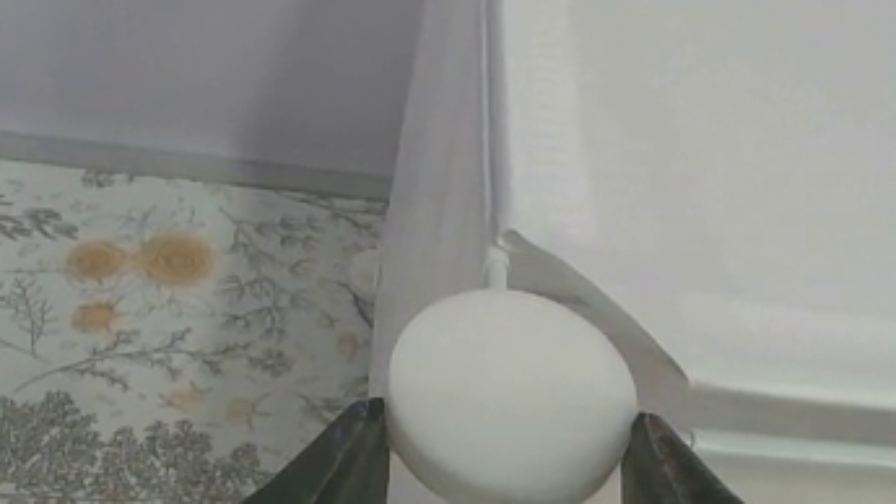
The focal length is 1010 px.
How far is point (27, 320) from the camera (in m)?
0.502
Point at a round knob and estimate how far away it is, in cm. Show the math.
Position in the image: (510, 398)
Opposite edges: (395, 348), (618, 460)
Span in the image = sqrt((618 - 395)**2 + (460 - 348)**2) = 250 px
Real span ~ 3.4 cm
Depth = focal length * real span / span in the image = 1010 * 3.4 / 250 = 13.7 cm
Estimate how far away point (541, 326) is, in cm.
14.0
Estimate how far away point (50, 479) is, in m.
0.451
